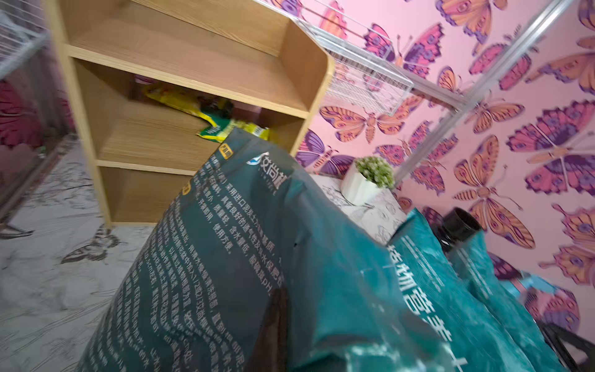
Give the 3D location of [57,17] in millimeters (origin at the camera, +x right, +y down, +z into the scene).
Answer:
(-225, -151, 202)

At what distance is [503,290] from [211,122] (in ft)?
1.820

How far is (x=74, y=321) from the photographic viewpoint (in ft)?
1.038

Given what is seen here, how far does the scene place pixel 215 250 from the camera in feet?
0.402

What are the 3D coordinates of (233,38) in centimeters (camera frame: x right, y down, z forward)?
(-12.1, -29.7, 46.1)

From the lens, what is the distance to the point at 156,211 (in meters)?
0.460

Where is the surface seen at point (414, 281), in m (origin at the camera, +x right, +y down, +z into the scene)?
(0.183, 0.134, 0.302)

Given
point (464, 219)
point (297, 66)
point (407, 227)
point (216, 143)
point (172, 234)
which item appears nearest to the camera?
point (172, 234)

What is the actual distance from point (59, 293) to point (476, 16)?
1.086 meters

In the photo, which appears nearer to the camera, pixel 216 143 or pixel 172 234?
pixel 172 234

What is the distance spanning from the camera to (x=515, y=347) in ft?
0.770

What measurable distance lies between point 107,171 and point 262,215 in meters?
0.392

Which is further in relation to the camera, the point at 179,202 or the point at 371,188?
the point at 371,188

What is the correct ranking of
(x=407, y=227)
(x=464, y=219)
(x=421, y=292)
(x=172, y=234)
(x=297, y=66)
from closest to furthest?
(x=172, y=234)
(x=421, y=292)
(x=407, y=227)
(x=297, y=66)
(x=464, y=219)

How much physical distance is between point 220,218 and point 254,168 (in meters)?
0.036

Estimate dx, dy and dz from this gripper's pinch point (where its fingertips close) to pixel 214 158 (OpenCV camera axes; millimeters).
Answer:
(-56, -68, 63)

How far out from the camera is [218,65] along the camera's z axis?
1.091 feet

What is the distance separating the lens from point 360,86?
623mm

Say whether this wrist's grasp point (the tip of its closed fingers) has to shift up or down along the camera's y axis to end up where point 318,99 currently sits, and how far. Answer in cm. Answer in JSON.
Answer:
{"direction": "up", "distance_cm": 17.4}

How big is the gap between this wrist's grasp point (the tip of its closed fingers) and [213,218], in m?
0.066

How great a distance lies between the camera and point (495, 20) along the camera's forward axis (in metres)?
0.586

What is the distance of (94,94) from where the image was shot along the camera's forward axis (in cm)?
28.4

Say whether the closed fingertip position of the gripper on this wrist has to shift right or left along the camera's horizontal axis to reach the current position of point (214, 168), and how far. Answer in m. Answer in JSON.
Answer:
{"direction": "left", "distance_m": 0.054}

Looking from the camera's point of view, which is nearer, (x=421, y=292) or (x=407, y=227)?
(x=421, y=292)

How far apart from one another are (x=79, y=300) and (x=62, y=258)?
8.4cm

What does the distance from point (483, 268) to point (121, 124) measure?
0.639 m

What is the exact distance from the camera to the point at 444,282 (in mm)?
284
